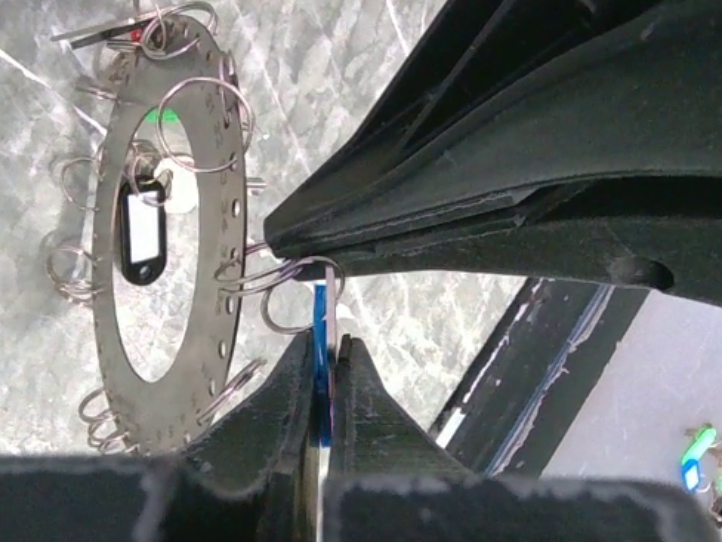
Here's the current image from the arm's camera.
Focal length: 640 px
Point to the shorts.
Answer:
The camera can't see the shorts from here.
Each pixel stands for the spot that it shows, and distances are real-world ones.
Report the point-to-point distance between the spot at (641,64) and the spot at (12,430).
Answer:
Just about 0.282 m.
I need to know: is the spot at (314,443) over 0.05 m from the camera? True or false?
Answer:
True
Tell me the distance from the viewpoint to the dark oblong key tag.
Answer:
Close to 0.272 m.
